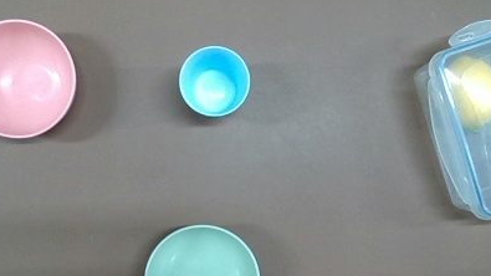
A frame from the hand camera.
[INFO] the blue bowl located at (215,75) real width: 8 cm
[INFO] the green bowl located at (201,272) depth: 61 cm
